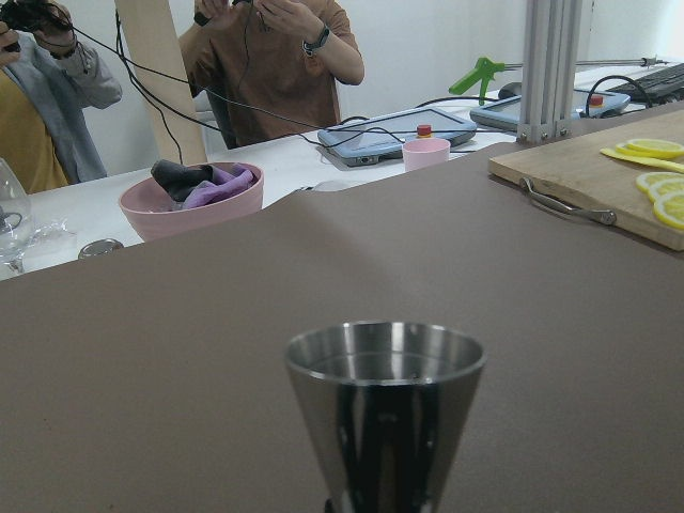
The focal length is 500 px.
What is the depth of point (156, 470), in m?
0.259
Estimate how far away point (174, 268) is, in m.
0.456
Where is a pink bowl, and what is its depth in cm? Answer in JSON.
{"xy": [145, 203], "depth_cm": 71.1}
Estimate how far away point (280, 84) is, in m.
1.378
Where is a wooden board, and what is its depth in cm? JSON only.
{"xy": [569, 170], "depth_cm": 51.5}
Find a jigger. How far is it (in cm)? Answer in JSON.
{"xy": [386, 389], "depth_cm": 13.4}
